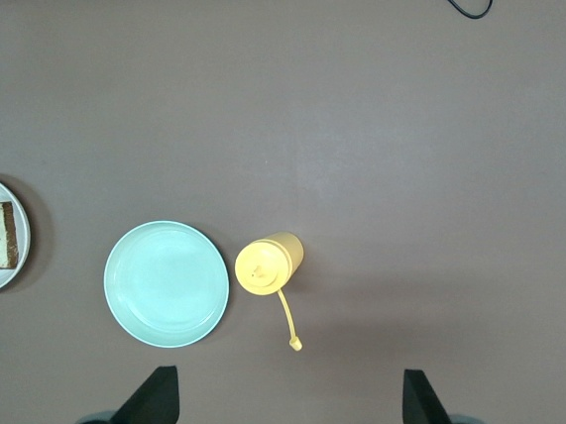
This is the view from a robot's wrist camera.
Operator: How far in the gripper's pointing direction does the yellow squeeze bottle lie beyond the fingertips in centimeters? Tell me briefly.
Robot: Approx. 27.0 cm.
Operator: In the wrist camera, up or down from the end effector centerline, how far is the yellow squeeze bottle in centimeters? Tell me briefly.
Robot: A correction of 0.2 cm up.
Operator: Tell me the sideways offset of the yellow squeeze bottle relative to the end effector. I need it in centimeters. Tell me briefly.
Robot: Close to 4.4 cm to the left.
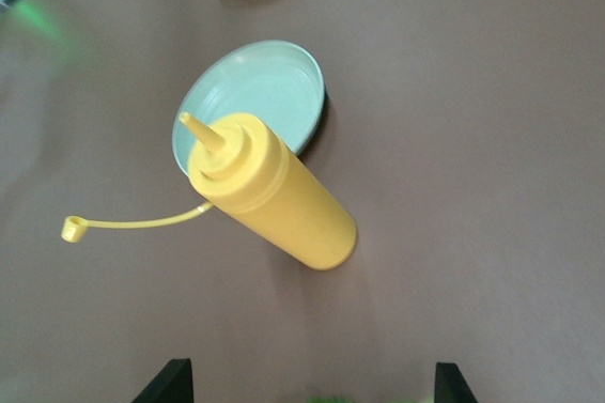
Operator: How far in the gripper's pointing direction does the plate at <267, 79> lie beyond the fingertips in centimeters? Tell me briefly.
Robot: Approx. 36.5 cm.
Operator: In the wrist camera, up or down from the end effector centerline, how far is the plate at <267, 79> in centimeters? Tell me briefly.
Robot: A correction of 19.1 cm up.
Operator: Tell me the sideways offset of the plate at <267, 79> relative to the end effector. I need it in centimeters. Tell me briefly.
Robot: Close to 8.0 cm to the left.
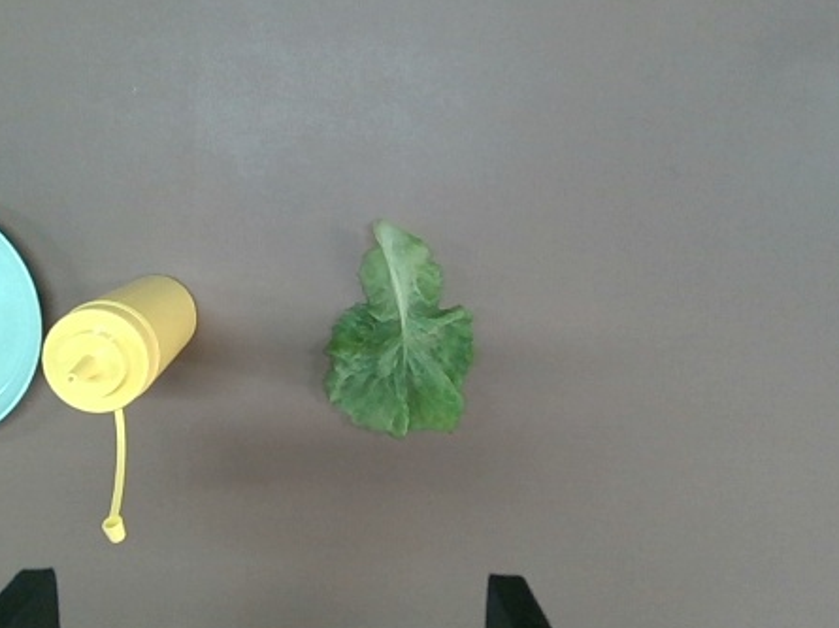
Operator: How far in the gripper's pointing direction does the yellow squeeze bottle lie beyond the fingertips in centimeters? Tell me briefly.
Robot: Approx. 24.9 cm.
Operator: In the wrist camera, up or down from the end effector centerline, how far is the yellow squeeze bottle in centimeters? Tell me briefly.
Robot: A correction of 1.8 cm up.
Operator: Tell me the sideways offset of the yellow squeeze bottle relative to the end effector. I need it in centimeters. Tell me briefly.
Robot: Close to 11.0 cm to the left.
